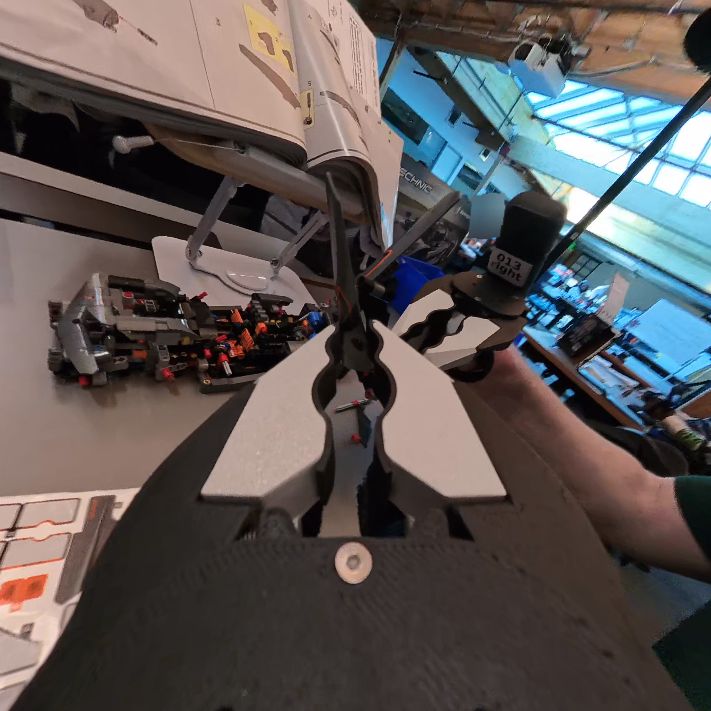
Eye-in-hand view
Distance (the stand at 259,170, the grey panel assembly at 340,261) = 9.4 inches.
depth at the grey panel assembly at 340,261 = 5.0 inches.
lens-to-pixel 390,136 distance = 20.2 inches.
